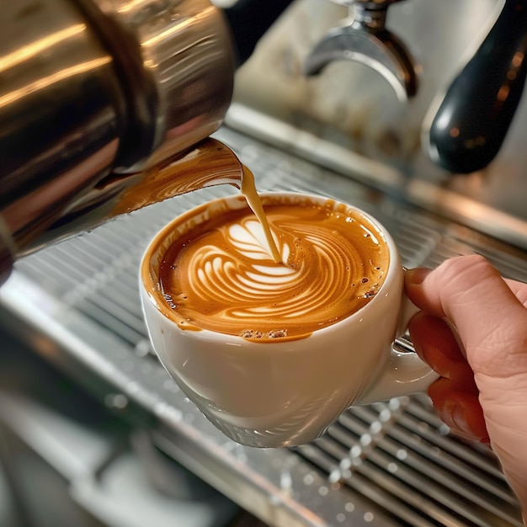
What's the camera depth reading for the white ceramic cup? Tell me briefly. Answer: 12.9 inches or so.
Which sits in front relative to the camera, the spot at pixel (167, 269) or the spot at pixel (252, 379)? Tell me briefly. Answer: The closer one is the spot at pixel (252, 379).
Could you estimate how far the cup handle seen at (400, 367) is from the camera? Tell me briefly. Answer: Approximately 14.5 inches.
